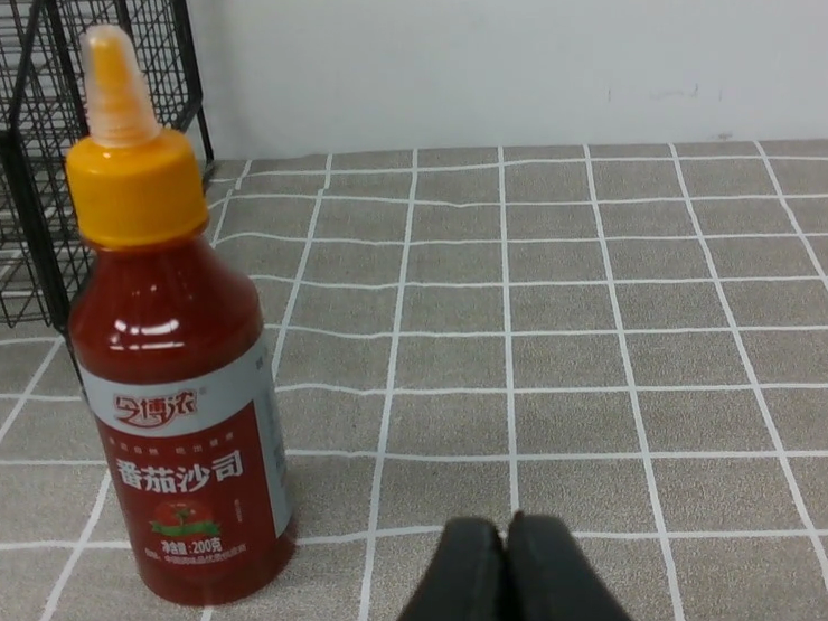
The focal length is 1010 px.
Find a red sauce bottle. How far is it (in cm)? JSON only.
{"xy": [168, 346], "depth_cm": 27.2}
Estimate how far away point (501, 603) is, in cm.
9.5
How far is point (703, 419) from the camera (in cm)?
39.6
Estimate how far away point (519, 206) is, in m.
0.54
